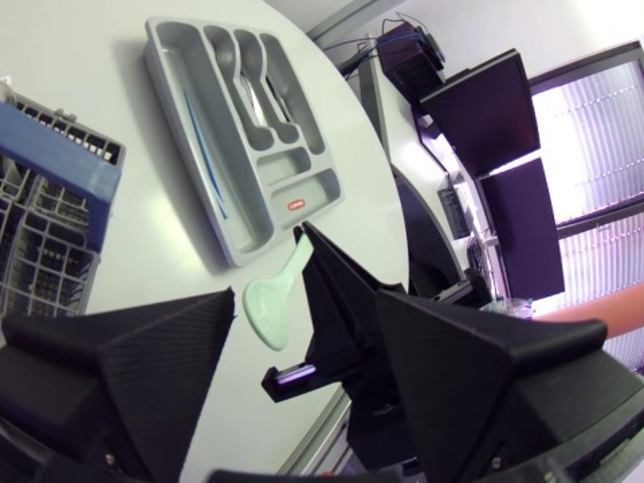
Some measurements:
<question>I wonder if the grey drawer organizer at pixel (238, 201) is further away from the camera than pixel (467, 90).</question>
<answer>No</answer>
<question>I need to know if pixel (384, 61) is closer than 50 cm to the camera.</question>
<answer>No</answer>
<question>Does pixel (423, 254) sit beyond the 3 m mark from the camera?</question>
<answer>No</answer>
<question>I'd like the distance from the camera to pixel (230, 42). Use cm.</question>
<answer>39.1 cm</answer>
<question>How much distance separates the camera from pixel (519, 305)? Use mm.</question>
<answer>1287 mm</answer>
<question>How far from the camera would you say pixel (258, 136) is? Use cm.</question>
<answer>43.2 cm</answer>
